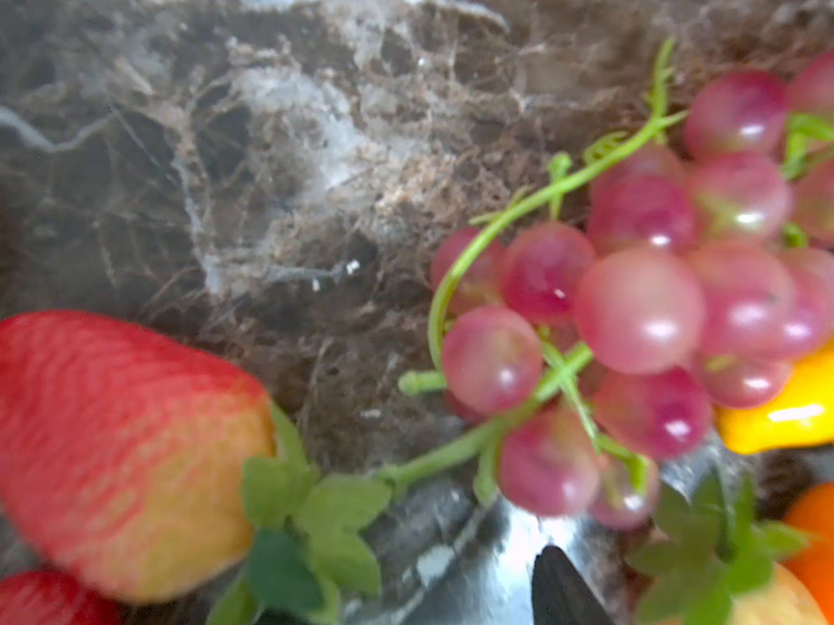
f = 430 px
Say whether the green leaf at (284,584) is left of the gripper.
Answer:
yes
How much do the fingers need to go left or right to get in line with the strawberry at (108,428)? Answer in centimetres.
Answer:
5.0 to the left
